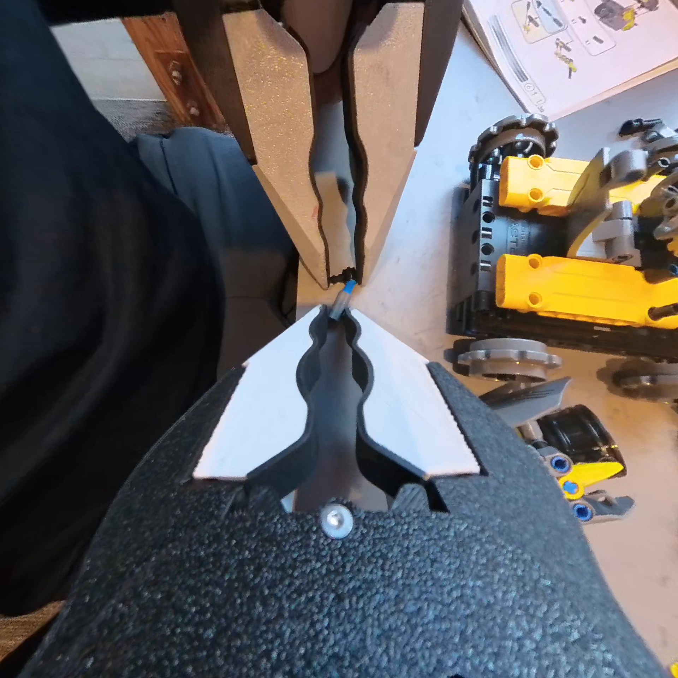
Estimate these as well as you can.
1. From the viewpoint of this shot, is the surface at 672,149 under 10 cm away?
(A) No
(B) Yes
A
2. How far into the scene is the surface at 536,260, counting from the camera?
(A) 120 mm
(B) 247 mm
A
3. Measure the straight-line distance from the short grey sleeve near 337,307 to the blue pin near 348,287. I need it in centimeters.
1.3 cm.
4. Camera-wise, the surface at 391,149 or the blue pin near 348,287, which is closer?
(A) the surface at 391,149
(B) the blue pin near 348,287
A
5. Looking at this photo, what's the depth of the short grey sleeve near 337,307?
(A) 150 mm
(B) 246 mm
A
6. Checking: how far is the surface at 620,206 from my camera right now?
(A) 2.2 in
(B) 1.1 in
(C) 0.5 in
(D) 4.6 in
D
